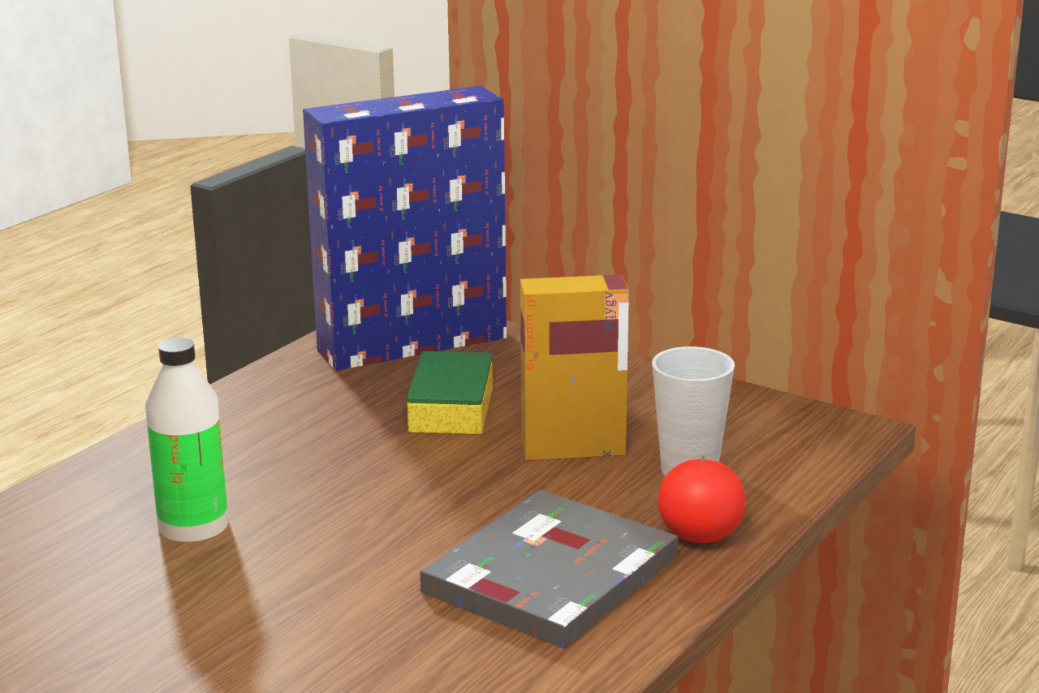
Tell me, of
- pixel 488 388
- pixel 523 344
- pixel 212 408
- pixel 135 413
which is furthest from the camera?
pixel 135 413

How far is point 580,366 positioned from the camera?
1.613 m

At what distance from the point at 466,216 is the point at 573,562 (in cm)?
51.9

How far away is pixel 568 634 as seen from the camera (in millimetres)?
1358

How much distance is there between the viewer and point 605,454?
1.654 metres

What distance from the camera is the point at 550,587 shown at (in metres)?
1.401

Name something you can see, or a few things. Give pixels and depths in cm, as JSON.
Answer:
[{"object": "box", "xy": [549, 567], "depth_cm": 142.9}]

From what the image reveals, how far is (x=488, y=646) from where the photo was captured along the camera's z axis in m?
1.363

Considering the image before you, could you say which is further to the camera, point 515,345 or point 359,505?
point 515,345

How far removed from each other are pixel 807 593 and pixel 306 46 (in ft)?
9.393

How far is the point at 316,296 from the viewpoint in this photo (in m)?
1.850

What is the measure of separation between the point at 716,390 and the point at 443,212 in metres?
0.408

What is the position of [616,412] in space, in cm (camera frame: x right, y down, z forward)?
(9.1, 6.2, 163.7)

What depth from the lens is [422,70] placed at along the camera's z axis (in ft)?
16.854

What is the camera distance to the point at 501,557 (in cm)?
144.5

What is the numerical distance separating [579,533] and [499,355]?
427 millimetres

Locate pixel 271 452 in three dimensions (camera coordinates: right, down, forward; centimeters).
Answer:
(-23.8, 10.1, 166.8)

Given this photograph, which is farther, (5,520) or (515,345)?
(515,345)
